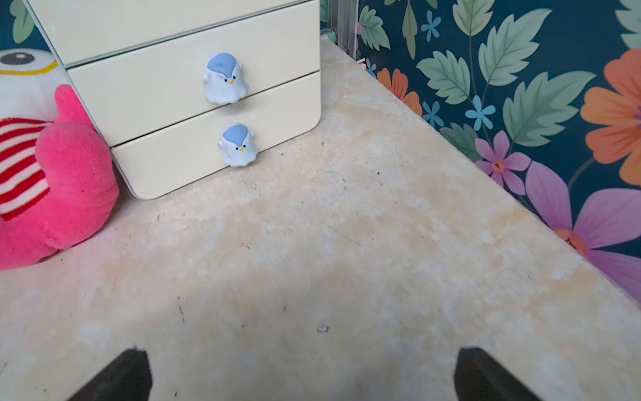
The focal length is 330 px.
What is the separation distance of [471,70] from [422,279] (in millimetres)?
204

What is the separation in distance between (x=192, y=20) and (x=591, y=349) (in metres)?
0.291

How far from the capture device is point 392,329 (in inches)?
7.94

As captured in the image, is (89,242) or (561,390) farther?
(89,242)

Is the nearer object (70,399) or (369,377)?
(70,399)

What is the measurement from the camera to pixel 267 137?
287 millimetres

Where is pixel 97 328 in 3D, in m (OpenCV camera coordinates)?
(-0.137, 0.073, 0.191)

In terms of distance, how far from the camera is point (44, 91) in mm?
209

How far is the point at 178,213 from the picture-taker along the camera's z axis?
0.818 ft

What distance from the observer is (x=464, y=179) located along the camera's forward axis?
287mm

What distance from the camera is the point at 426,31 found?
352 mm

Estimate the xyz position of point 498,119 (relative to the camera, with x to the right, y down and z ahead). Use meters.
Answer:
(0.160, -0.070, 0.312)

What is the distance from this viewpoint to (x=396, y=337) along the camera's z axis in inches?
7.83

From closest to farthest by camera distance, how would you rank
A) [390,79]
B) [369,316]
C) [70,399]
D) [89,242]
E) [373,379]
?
[70,399], [373,379], [369,316], [89,242], [390,79]

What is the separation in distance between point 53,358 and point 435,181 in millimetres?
290

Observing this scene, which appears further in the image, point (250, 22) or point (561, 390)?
point (250, 22)

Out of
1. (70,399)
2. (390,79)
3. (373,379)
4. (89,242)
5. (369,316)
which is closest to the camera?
(70,399)

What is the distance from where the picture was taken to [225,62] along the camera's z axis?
211 millimetres

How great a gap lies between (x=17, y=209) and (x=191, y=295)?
0.118m

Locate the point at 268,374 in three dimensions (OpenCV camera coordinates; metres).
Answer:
(-0.029, 0.089, 0.182)

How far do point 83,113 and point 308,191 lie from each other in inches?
6.79

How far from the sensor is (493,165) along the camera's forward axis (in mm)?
332

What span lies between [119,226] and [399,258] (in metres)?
0.209
